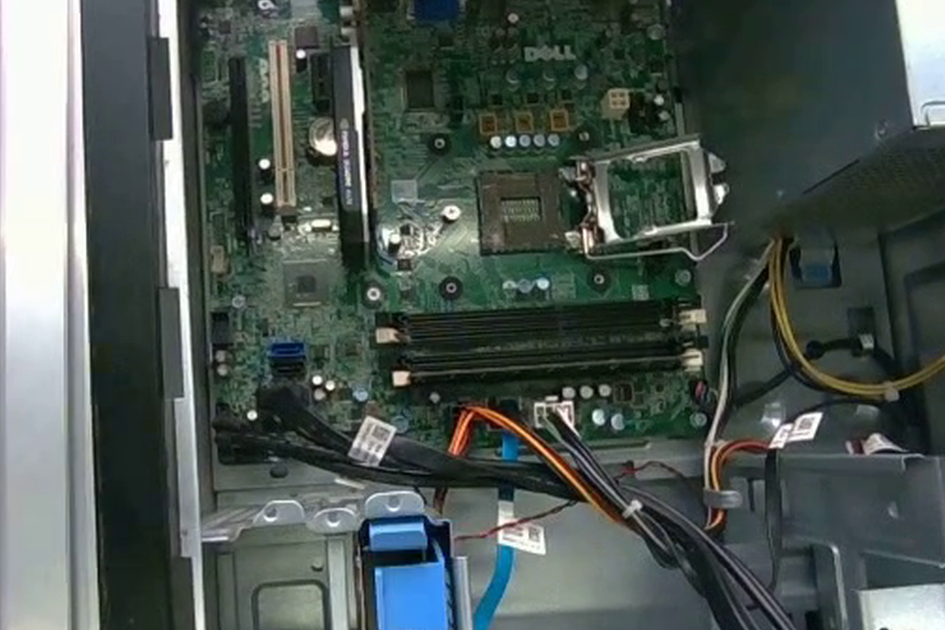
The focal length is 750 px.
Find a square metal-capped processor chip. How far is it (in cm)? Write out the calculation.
Position in the image: (518, 203)
Opposite edges: (480, 214), (559, 209)
Apparent size = √((559 − 480)² + (214 − 209)²) = 79 px
Physical size ≈ 4.0 cm
Distance from the camera = focal length × physical size / apparent size = 750 × 4.0 / 79 = 38.0 cm
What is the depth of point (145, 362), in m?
0.21
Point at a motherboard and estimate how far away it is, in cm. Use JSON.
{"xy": [396, 270], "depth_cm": 37.7}
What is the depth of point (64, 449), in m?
0.38
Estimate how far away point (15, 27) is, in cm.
40.9
